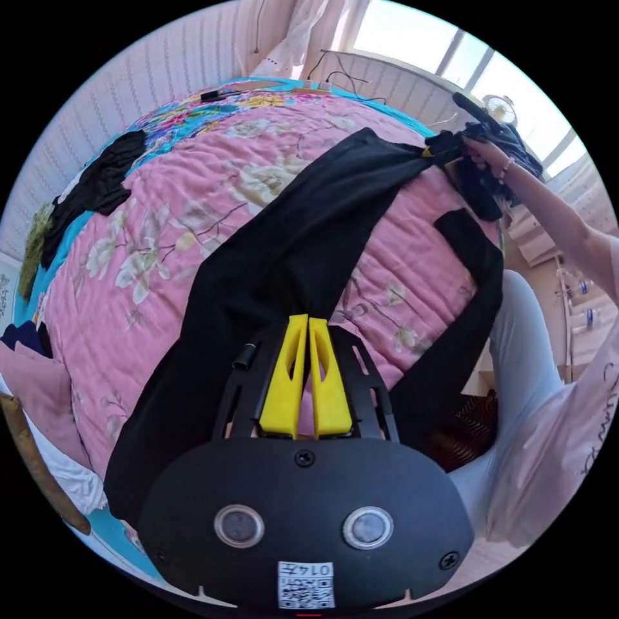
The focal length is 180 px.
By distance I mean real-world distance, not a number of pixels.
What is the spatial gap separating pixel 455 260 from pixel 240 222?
0.40 metres

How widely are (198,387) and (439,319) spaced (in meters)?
0.35

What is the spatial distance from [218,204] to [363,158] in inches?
12.70

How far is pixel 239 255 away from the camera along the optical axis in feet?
0.78

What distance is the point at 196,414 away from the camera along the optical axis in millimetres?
170

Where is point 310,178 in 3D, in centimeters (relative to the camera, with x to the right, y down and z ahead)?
(-0.2, -25.3, 27.9)

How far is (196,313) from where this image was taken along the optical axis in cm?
20.4

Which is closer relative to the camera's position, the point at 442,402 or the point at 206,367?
the point at 206,367

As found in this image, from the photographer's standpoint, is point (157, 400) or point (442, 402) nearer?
point (157, 400)

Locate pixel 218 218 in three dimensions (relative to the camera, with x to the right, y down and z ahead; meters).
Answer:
(-0.151, -0.157, 0.248)

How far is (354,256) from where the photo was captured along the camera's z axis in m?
0.25

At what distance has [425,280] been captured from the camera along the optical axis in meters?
0.26

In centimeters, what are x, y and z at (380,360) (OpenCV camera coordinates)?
(9.2, 5.9, 22.6)

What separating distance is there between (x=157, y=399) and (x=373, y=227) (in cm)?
40.0

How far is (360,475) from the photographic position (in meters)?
0.04

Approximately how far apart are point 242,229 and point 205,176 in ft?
0.56

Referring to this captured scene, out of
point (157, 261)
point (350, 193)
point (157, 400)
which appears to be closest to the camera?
point (157, 400)

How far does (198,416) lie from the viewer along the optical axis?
0.556 feet

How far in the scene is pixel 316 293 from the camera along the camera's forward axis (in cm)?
22.9

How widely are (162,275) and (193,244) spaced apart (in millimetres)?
66

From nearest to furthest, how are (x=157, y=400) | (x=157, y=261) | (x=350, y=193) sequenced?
(x=157, y=400) < (x=157, y=261) < (x=350, y=193)

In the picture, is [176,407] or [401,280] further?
[401,280]

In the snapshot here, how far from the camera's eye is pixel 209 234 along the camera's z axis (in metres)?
0.24
